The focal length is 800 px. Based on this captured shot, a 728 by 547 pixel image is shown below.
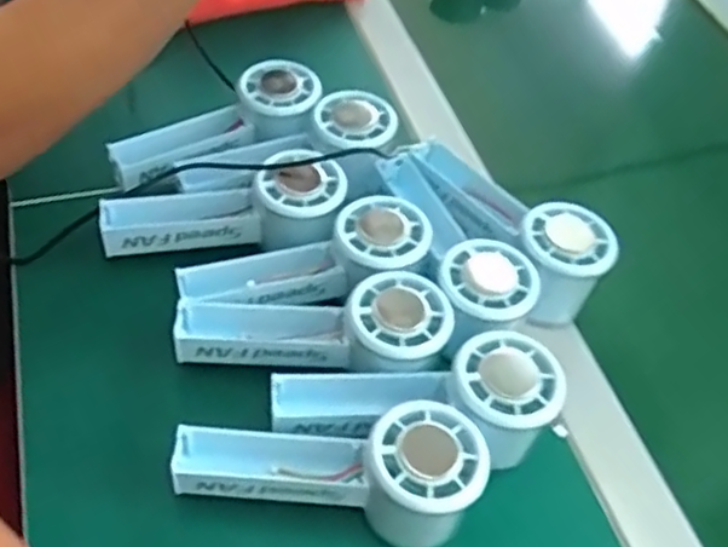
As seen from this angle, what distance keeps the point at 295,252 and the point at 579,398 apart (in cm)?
19.2

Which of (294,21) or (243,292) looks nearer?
(243,292)

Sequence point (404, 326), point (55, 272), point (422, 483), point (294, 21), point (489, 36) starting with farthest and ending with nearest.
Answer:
point (489, 36)
point (294, 21)
point (55, 272)
point (404, 326)
point (422, 483)

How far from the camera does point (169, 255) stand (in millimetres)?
504

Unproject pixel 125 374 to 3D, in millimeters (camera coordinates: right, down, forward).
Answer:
(-154, 65, 509)

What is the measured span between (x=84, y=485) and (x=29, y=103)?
24.7 cm

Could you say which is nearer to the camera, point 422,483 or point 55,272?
point 422,483

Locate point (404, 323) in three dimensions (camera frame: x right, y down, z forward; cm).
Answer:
(2.2, 2.7, 43.2)

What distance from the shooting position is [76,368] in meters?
0.513

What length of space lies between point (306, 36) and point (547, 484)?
0.445 metres

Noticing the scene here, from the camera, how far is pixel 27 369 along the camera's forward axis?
51.2 cm

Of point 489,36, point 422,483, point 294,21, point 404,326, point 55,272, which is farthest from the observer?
point 489,36

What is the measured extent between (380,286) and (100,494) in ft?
0.774

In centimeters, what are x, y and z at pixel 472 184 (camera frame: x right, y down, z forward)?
(7.4, -6.1, 55.3)

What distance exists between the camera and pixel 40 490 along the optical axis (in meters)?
0.522

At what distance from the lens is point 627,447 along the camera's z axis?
48.2 cm

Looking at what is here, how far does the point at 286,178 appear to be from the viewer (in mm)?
494

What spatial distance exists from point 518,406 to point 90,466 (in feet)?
0.934

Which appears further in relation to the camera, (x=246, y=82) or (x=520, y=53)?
(x=520, y=53)

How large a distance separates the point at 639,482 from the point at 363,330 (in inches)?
7.20

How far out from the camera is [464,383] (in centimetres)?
41.7

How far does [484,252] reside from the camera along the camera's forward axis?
0.476 m

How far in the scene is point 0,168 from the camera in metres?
0.506
